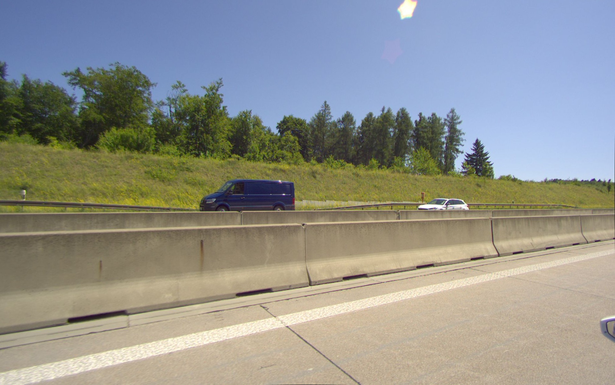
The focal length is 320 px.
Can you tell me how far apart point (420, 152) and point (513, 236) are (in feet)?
164

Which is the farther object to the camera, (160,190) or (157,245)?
(160,190)

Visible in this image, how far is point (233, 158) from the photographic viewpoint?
117ft

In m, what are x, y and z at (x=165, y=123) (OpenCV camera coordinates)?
(-28.28, -13.44, 61.65)

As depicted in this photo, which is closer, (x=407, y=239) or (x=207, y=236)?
(x=207, y=236)

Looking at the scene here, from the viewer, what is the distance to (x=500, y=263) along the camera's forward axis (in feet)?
23.4

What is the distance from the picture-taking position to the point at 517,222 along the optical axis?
956cm

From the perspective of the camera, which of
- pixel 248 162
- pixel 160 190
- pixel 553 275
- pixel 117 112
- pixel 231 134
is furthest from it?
pixel 231 134

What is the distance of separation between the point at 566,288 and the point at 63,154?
3377cm

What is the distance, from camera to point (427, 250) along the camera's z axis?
285 inches

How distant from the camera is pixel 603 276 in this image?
6.20m

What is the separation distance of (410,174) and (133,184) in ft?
128

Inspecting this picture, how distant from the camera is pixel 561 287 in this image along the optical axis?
207 inches

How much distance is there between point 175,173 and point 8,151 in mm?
12277

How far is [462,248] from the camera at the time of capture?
784 cm

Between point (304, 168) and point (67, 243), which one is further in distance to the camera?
point (304, 168)

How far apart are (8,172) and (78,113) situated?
152 feet

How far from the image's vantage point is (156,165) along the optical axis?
30.0m

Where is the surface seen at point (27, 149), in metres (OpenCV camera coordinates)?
(-23.38, -3.62, 26.13)

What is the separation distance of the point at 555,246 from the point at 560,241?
1203 mm

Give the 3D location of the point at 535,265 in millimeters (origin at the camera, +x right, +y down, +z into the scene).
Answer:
(5050, 1518, 7071)

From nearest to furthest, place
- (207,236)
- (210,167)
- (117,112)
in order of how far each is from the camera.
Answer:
(207,236)
(210,167)
(117,112)

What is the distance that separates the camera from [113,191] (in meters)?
24.8
